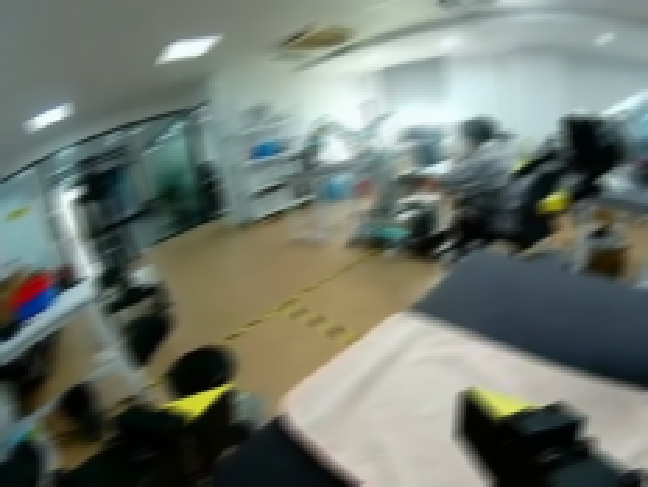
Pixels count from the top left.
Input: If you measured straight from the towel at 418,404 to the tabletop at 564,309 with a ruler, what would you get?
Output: Roughly 39.4 centimetres.
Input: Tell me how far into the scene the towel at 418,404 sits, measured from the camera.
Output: It's 38.3 centimetres away.
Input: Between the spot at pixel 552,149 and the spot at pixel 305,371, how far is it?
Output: It's about 151.4 centimetres.
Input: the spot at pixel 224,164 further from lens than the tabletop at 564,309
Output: yep
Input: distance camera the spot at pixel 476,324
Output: Roughly 52.6 centimetres.
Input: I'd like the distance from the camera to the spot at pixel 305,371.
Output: About 155.1 centimetres.
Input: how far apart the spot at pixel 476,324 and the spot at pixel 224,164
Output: approx 437.5 centimetres
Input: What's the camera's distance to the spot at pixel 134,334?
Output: Estimated at 106.4 centimetres.
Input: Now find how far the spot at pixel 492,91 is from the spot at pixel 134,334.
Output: About 465.4 centimetres apart.
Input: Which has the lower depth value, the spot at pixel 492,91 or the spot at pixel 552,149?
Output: Pretty sure it's the spot at pixel 552,149.
